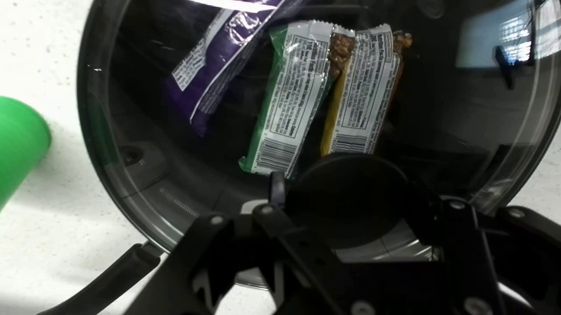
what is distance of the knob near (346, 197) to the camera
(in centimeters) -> It's about 14.7 cm away.
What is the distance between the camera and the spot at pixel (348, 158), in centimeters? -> The spot at pixel (348, 158) sits about 14.2 cm away.
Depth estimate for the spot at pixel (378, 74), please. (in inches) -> The spot at pixel (378, 74) sits about 8.4 in away.
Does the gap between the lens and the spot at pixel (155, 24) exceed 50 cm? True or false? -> False
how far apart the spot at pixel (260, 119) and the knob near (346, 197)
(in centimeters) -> Looks like 10.8 cm.
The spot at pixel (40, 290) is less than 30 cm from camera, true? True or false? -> False
